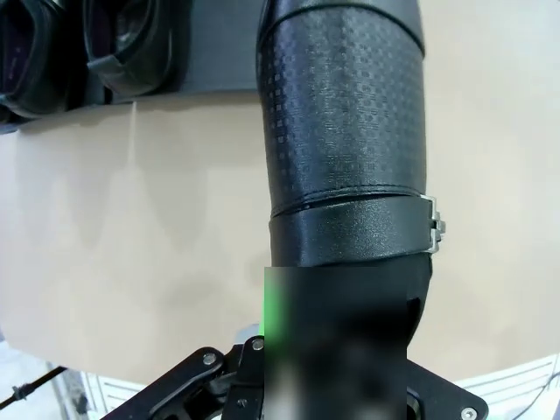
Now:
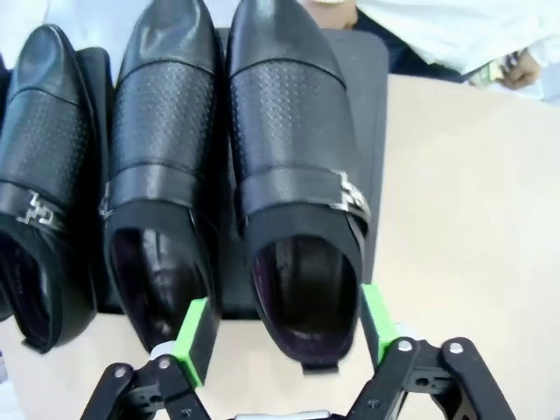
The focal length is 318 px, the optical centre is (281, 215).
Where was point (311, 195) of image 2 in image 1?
out of view
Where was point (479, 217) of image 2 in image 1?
[449, 50]
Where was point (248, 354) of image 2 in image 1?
[209, 170]
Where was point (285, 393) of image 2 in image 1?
[247, 221]
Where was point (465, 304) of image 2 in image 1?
[449, 135]
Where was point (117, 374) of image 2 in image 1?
on the gripper
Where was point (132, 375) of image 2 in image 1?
on the gripper
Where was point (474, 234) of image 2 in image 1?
[447, 65]
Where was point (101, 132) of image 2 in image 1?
out of view
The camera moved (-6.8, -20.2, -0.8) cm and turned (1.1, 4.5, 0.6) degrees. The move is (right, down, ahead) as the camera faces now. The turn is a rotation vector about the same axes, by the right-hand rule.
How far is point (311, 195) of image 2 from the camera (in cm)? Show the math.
In image 1: out of view, so can't triangulate
Depth ≈ 14.2 cm
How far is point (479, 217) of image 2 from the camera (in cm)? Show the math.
In image 1: (449, 50)
Lens distortion: too large to triangulate
Depth ≈ 34.7 cm
